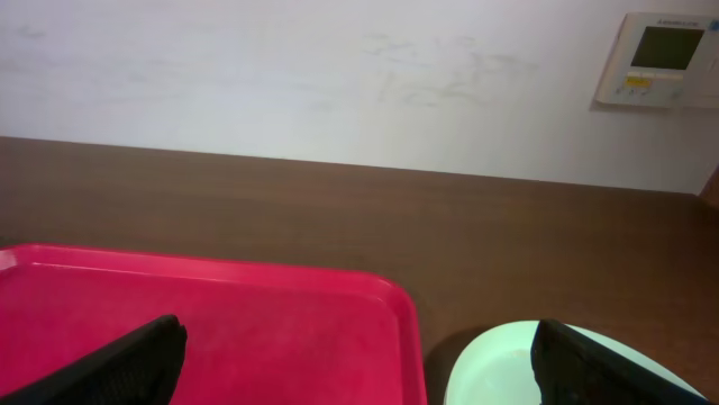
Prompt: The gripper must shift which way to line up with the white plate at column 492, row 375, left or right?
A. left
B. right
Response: B

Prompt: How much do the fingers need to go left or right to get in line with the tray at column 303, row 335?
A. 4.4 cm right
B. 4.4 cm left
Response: B

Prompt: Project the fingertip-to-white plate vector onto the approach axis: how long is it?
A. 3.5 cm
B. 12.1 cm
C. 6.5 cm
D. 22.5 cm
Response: B

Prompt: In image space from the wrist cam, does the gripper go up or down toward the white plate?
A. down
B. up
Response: A

